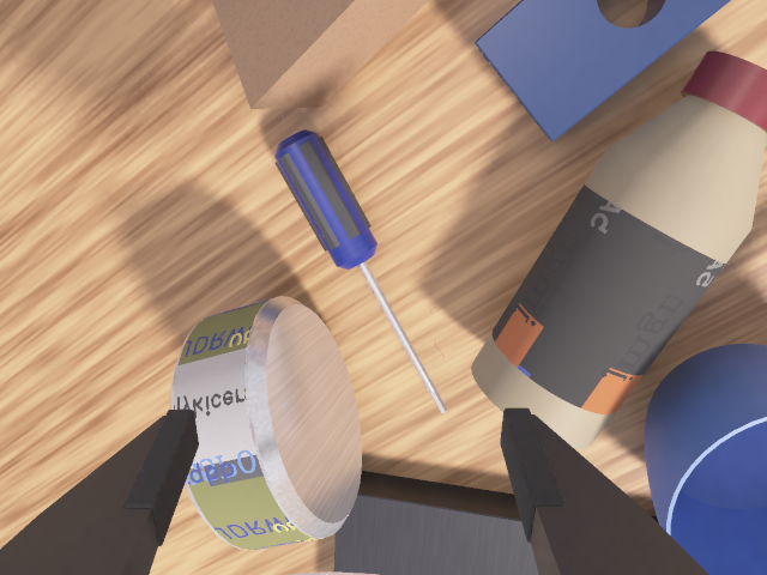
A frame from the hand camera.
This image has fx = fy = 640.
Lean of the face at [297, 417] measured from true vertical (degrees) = 0
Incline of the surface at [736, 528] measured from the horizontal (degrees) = 81
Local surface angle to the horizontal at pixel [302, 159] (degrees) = 7
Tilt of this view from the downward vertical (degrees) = 19
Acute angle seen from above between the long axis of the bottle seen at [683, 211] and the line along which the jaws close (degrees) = 63
